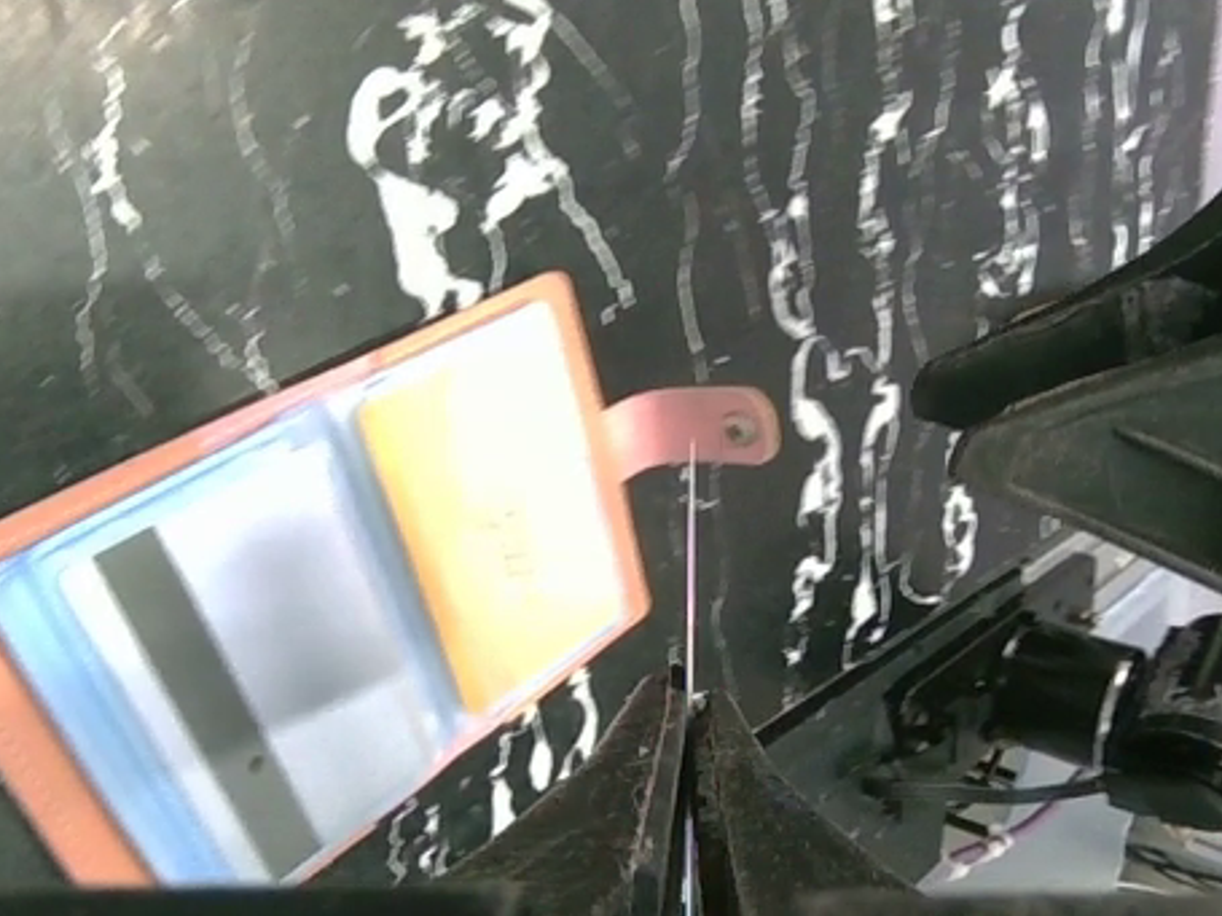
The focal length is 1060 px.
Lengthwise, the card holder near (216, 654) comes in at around 18.7cm.
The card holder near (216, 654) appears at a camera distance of 21.2cm.
